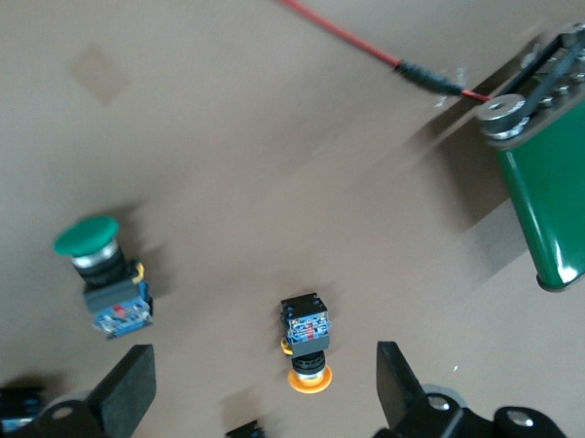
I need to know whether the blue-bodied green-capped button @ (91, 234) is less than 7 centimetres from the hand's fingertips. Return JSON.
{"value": false}
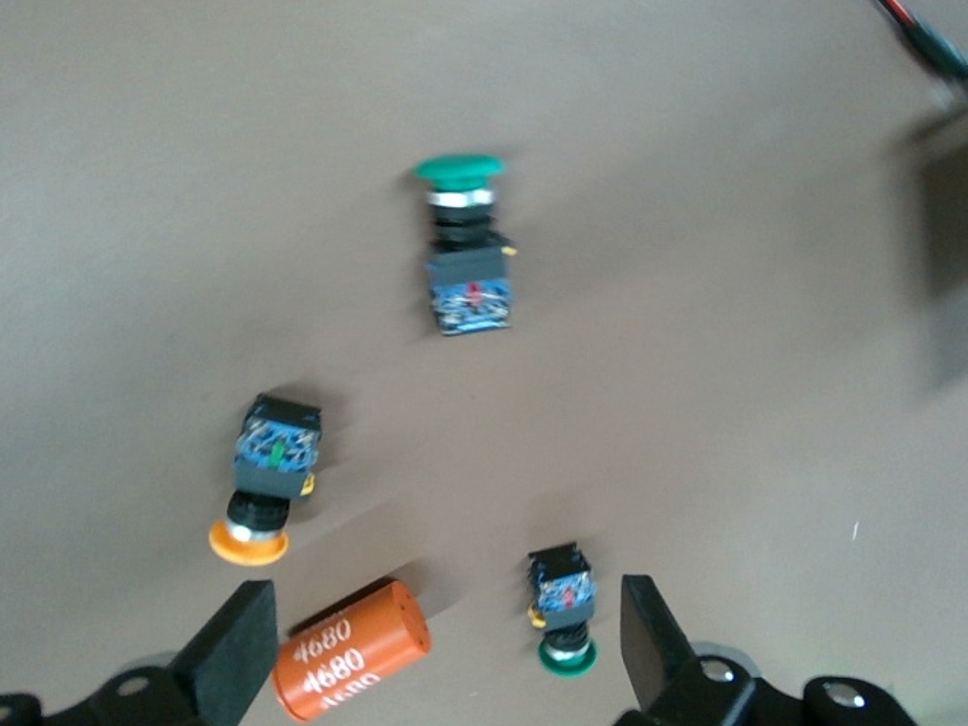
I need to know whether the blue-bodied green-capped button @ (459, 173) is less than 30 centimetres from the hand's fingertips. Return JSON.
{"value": true}
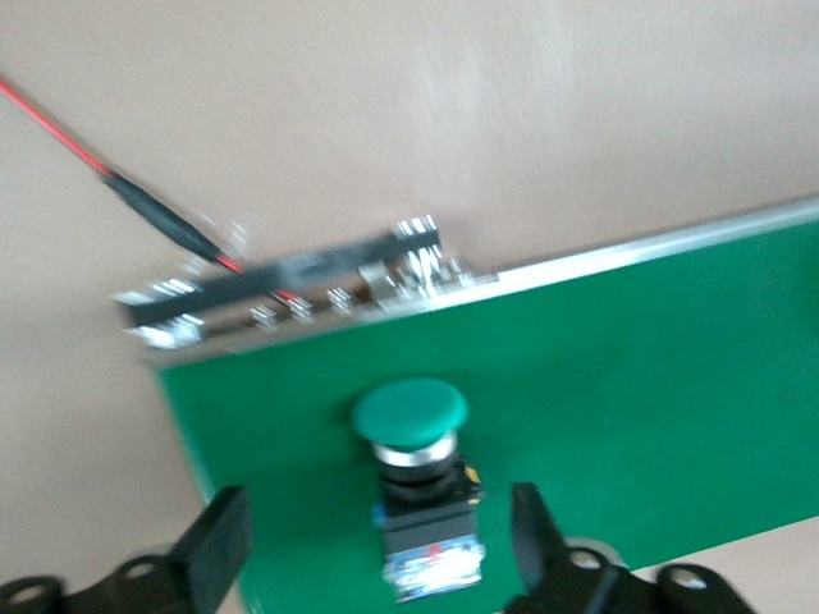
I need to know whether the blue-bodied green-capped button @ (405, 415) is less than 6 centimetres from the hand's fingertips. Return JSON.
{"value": true}
